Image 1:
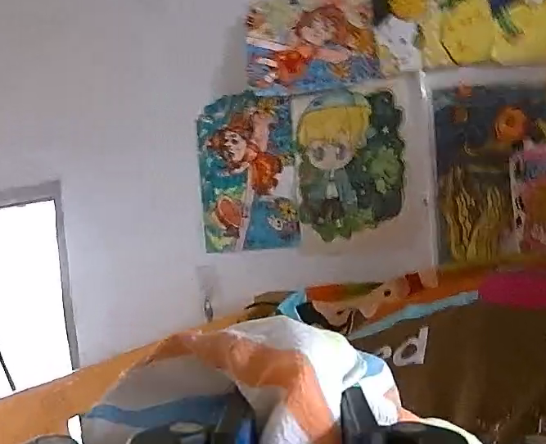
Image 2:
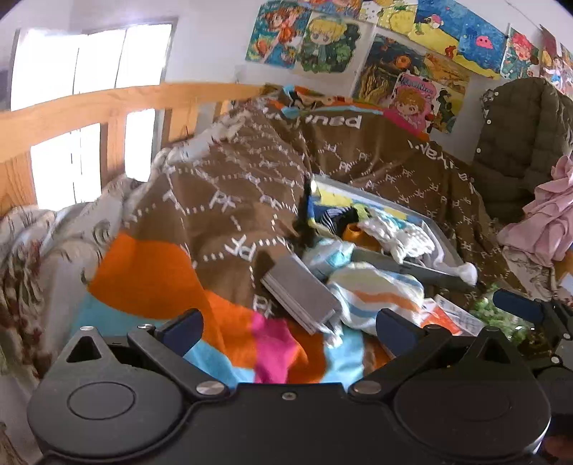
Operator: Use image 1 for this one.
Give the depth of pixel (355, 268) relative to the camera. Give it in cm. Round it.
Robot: 134 cm or so.
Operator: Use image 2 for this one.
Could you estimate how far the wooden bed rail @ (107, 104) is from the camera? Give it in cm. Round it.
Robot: Close to 29 cm.
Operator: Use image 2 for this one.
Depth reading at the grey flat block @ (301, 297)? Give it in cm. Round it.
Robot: Its depth is about 28 cm.
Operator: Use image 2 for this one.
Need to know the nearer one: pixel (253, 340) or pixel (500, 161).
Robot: Pixel (253, 340) is nearer.
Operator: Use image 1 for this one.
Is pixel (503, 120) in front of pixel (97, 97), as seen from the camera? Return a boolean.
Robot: true
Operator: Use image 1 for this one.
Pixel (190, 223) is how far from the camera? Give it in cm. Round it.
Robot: Depth: 152 cm.
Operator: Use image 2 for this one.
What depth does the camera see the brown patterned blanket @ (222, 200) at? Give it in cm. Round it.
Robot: 32 cm from the camera.
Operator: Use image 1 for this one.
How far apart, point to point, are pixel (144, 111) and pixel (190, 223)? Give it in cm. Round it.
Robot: About 33 cm apart.
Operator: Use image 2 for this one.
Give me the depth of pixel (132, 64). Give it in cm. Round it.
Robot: About 118 cm from the camera.
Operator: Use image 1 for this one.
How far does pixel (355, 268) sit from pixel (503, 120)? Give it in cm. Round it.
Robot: Close to 46 cm.
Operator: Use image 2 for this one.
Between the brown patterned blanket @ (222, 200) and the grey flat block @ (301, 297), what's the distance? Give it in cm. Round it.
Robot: About 15 cm apart.
